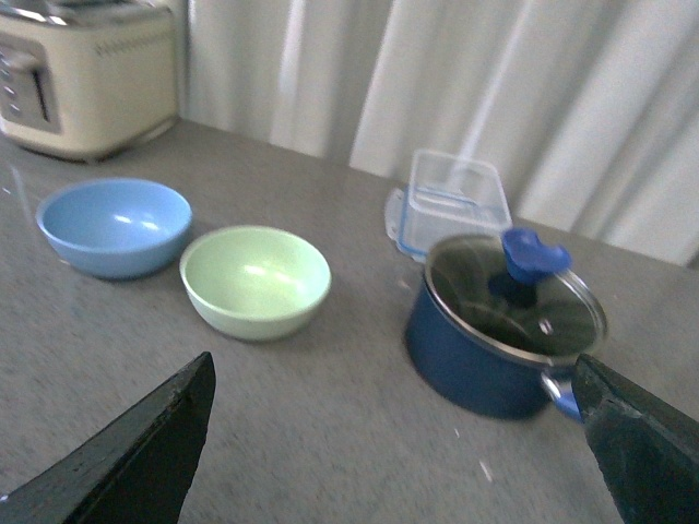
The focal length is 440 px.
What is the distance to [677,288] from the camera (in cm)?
65.0

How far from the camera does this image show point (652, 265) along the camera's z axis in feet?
2.282

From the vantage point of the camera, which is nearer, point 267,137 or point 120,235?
point 120,235

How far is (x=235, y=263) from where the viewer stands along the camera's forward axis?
0.447 metres

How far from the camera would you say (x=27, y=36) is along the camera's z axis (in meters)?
0.493

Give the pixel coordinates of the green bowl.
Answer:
(255,280)

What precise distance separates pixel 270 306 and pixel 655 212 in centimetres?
62.2

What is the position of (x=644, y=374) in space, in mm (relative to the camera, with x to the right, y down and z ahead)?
(329, 120, 480)

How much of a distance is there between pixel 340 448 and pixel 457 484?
9.2 cm

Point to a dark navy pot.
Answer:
(502, 323)

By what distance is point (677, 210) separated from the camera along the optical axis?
66.8cm

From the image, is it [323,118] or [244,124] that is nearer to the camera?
[323,118]

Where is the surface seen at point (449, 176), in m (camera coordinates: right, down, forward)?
(0.164, -0.151, 0.719)

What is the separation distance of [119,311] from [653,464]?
418mm

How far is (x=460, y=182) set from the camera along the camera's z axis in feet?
2.358

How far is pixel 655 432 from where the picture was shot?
0.249 feet

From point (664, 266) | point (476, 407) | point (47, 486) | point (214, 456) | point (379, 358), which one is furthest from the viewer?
point (664, 266)

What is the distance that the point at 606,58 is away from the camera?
0.582 m

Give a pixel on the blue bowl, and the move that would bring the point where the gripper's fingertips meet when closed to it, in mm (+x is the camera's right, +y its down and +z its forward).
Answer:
(113,225), offset (-269, -69, 376)

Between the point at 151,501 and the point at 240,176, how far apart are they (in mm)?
627
